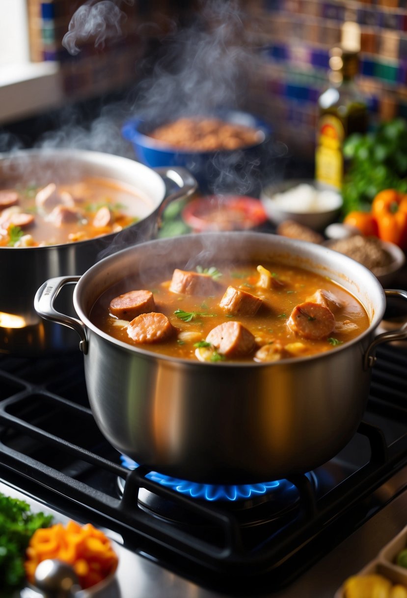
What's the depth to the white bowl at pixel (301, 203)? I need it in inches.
62.0 inches
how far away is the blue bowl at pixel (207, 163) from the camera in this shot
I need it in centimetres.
156.5 centimetres
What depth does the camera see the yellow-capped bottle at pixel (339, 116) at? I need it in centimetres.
159.5 centimetres
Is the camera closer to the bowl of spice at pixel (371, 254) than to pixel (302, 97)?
yes
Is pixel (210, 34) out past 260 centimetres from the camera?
no
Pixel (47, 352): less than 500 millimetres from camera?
no
